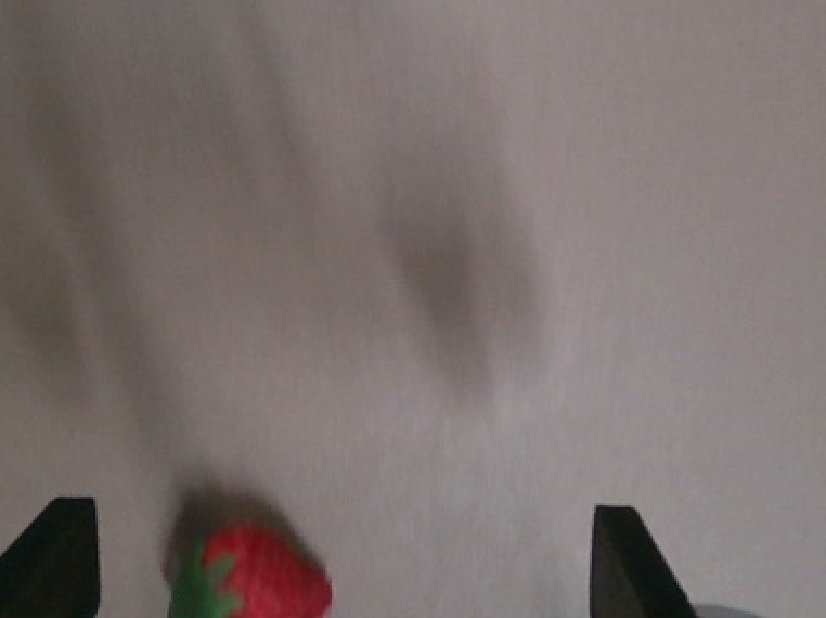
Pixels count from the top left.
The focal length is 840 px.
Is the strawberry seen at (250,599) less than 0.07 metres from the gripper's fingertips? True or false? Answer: True.
